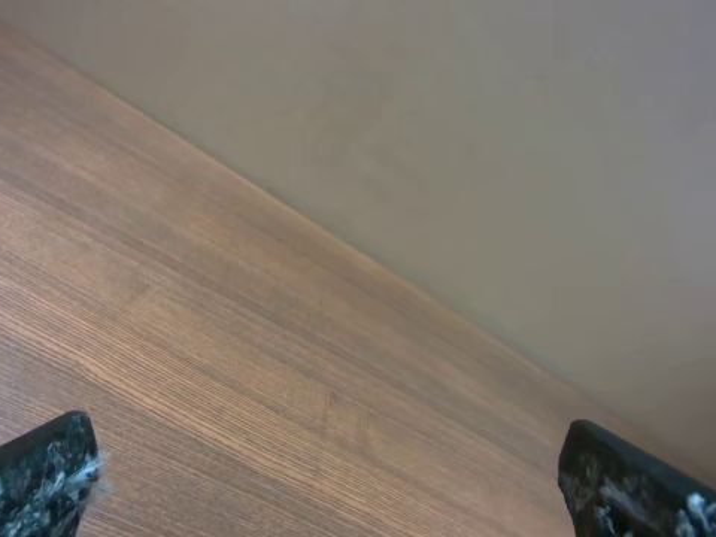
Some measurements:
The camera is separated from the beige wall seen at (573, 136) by 58.2 cm.
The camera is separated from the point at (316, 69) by 55.7 cm.
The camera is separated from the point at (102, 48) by 55.3 cm.
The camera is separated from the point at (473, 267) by 66.6 cm.
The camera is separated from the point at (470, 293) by 68.4 cm.
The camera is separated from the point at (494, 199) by 62.1 cm.
